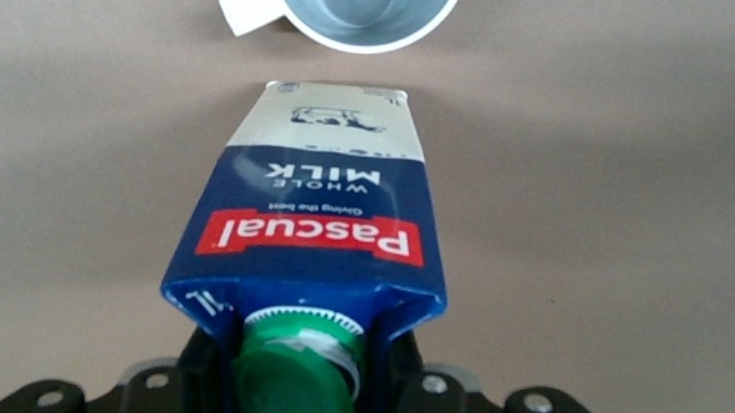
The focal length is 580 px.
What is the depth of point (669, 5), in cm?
33.2
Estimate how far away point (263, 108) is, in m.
0.233
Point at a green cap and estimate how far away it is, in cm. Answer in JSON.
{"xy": [295, 398], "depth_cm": 12.8}
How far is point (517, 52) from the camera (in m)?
0.335
